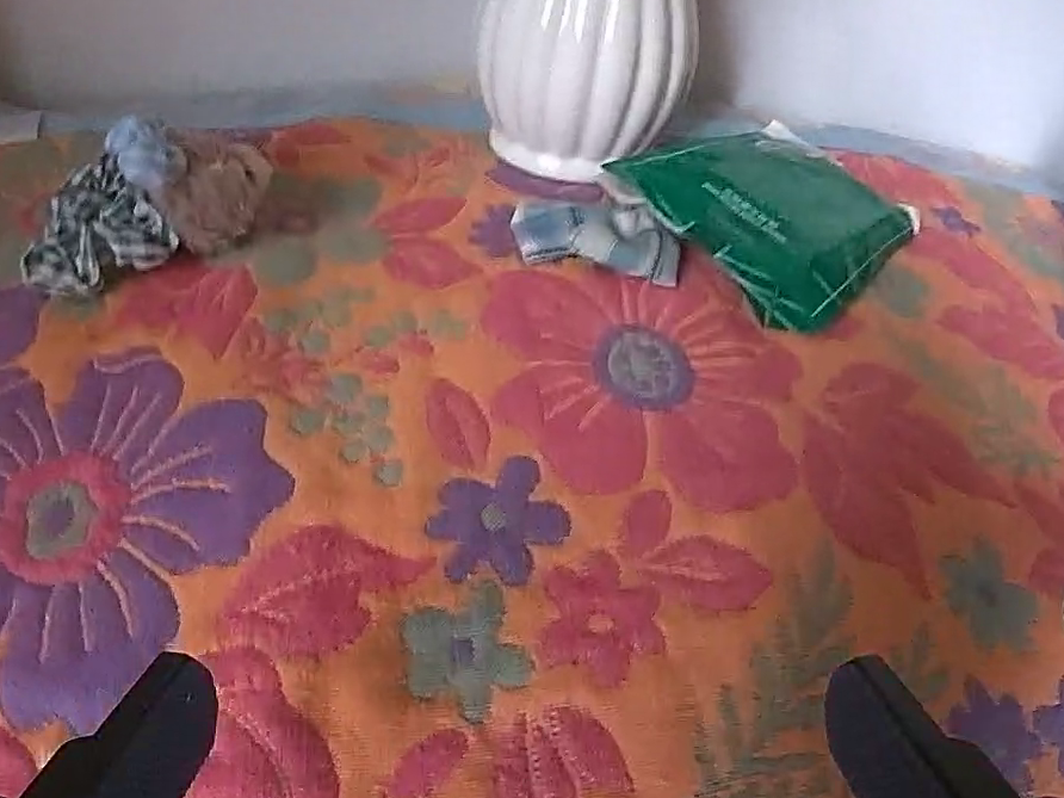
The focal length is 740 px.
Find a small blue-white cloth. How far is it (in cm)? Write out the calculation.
Location: (593, 239)
Endpoints: (510, 217), (681, 247)
Apparent size = √((681 - 510)² + (247 - 217)²) = 174 px
Real size ≈ 5.9 cm
Depth = focal length × real size / apparent size = 740 × 5.9 / 174 = 25.1 cm
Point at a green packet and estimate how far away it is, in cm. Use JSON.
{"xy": [774, 220], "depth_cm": 24.5}
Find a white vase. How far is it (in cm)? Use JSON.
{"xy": [589, 10], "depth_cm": 22.8}
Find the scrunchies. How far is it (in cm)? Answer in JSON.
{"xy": [154, 206], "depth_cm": 20.6}
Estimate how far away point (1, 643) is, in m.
0.128
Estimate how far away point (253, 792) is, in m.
0.117
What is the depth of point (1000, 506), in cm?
18.3
